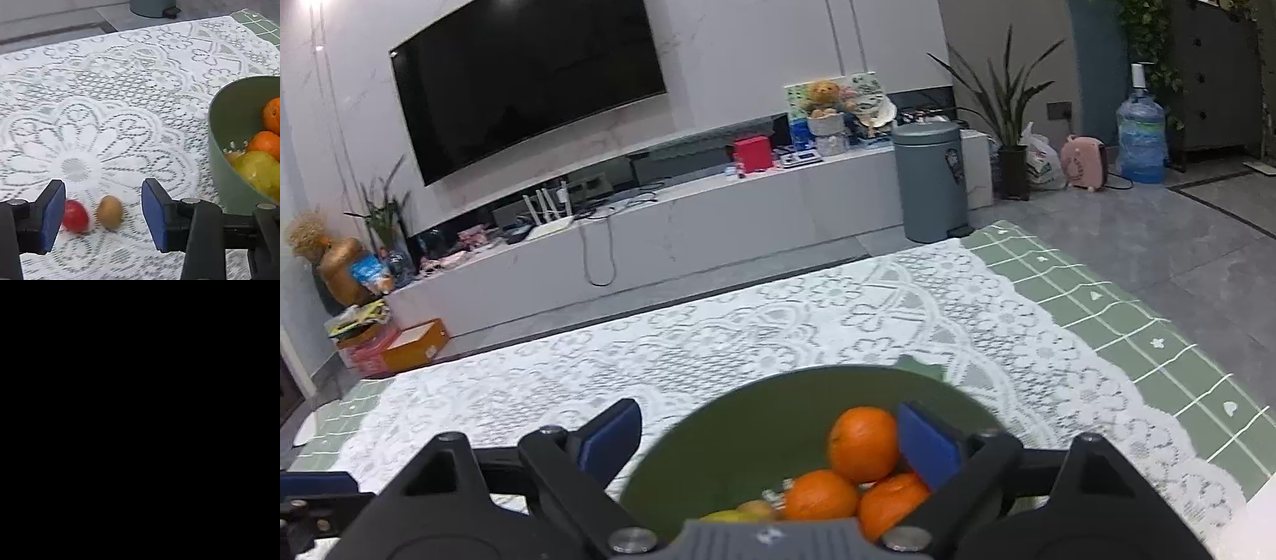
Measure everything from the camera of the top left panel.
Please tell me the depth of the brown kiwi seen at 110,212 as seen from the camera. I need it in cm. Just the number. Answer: 29.4
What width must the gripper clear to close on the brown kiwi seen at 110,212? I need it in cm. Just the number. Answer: 2.6
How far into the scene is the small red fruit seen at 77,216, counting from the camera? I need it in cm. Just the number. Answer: 29.0
